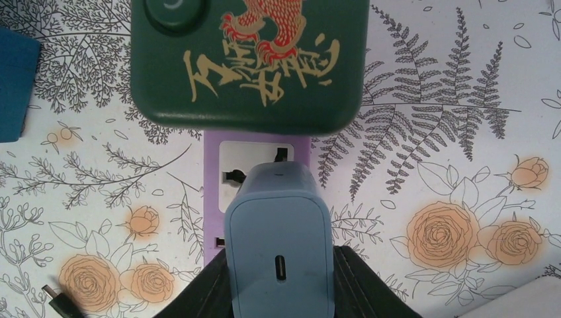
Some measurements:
dist pixel (309, 302) to the grey-blue charger plug at (278, 232) (meters)?
0.02 metres

How far is pixel (284, 140) from where the picture was taken (meters)?
0.13 metres

camera to the purple power strip at (213, 192) distance pls
[meters]
0.13 metres

How far from the dark green adapter at (251, 59) is the purple power strip at (213, 192) (meters)?
0.08 metres

Depth to the dark green adapter at (251, 59), please. [meters]
0.06 metres

